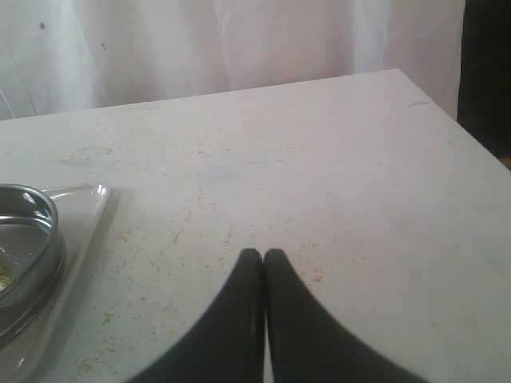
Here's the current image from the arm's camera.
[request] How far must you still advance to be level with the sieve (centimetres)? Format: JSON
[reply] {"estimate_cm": 15.0}
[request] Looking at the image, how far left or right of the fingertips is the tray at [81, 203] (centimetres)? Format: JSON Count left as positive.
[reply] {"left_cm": 19.6}
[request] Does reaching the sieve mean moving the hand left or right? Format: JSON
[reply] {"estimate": "left"}
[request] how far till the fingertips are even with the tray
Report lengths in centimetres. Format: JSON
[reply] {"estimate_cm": 31.3}
